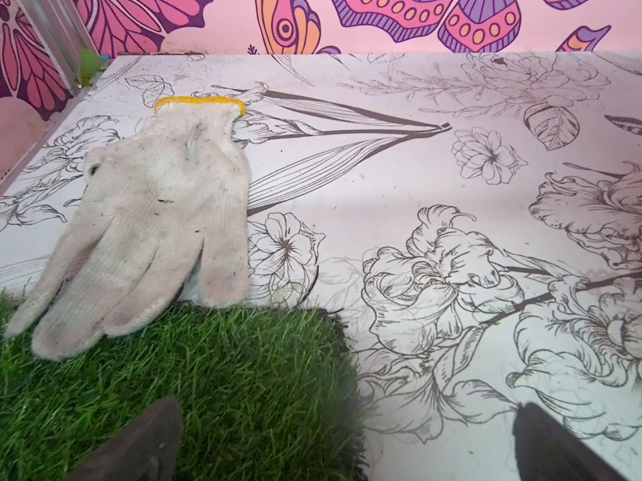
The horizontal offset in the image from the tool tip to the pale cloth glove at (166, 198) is 12.3 centimeters left.
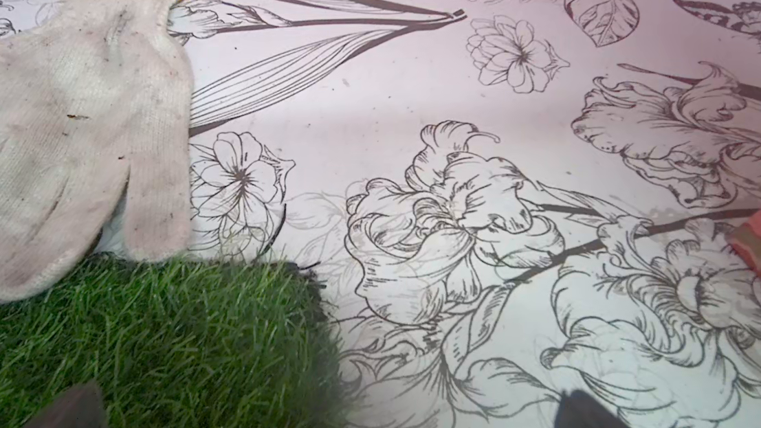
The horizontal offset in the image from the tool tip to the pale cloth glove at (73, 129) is 12.4 centimeters left.
